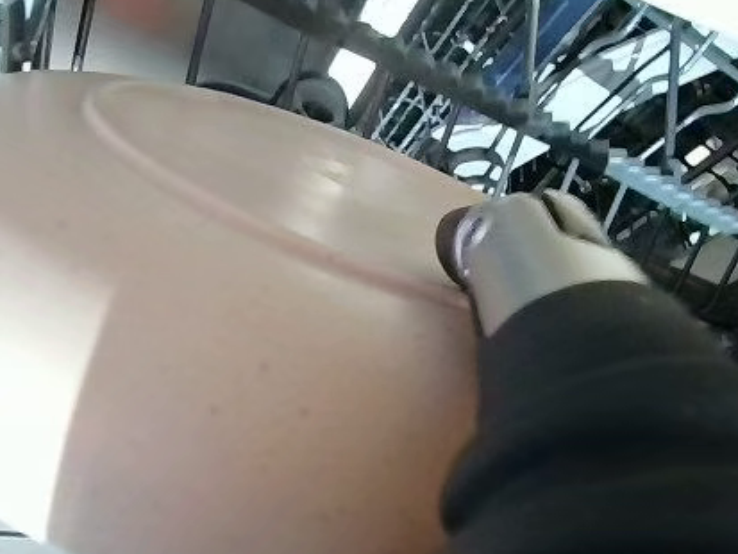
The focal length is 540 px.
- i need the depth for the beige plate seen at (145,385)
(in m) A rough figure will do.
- 0.07 meters.
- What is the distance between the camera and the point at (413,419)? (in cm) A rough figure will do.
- 7 centimeters.
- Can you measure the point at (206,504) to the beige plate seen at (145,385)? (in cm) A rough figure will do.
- 2 centimeters.
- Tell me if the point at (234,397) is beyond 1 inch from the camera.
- Yes.
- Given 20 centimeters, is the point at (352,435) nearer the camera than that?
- Yes.
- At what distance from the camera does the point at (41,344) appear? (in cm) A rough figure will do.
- 7 centimeters.
